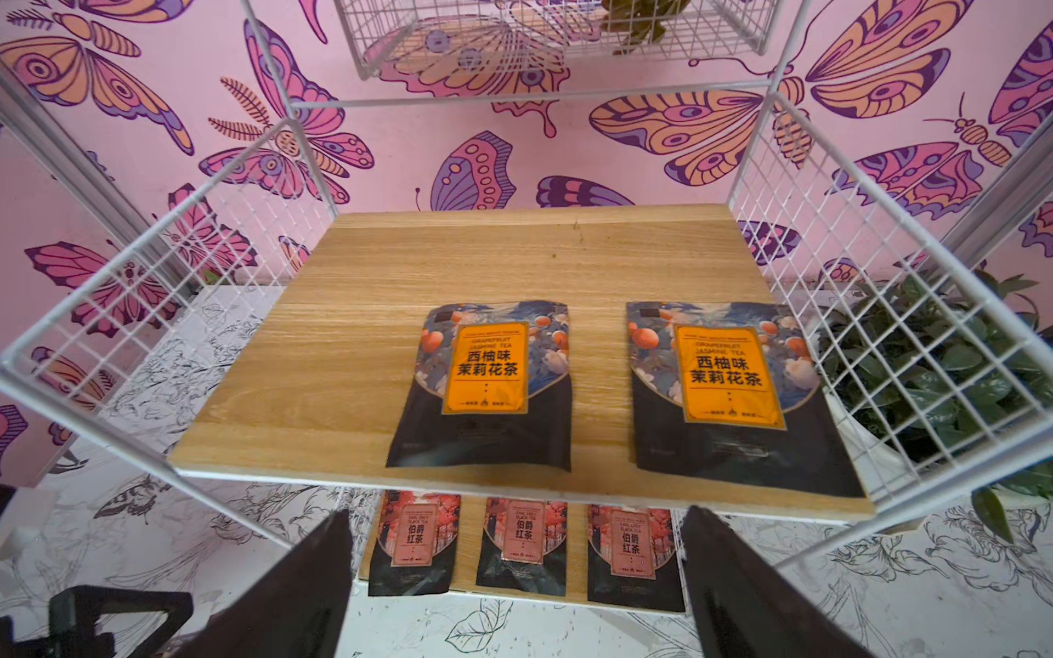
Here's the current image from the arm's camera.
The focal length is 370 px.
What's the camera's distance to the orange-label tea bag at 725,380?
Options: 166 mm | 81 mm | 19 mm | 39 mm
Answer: 166 mm
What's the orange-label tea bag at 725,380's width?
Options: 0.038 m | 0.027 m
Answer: 0.038 m
